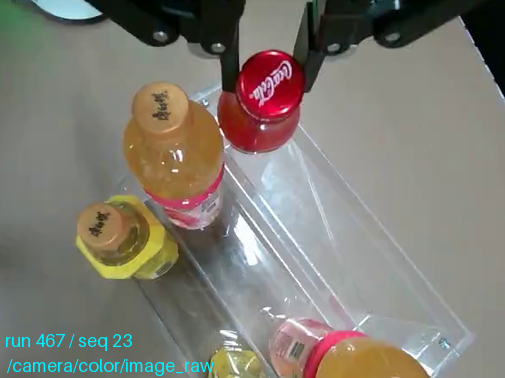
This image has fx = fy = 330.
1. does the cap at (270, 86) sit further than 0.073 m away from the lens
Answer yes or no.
yes
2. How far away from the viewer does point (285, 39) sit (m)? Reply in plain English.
Its depth is about 0.552 m.
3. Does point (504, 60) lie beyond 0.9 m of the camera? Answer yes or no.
no
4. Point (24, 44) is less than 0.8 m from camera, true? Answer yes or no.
yes
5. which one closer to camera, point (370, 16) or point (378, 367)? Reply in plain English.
Point (370, 16).
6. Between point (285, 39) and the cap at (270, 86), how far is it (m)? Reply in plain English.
They're about 0.473 m apart.
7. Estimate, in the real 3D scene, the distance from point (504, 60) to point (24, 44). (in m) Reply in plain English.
About 0.802 m.
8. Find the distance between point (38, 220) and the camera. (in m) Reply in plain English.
Around 0.417 m.
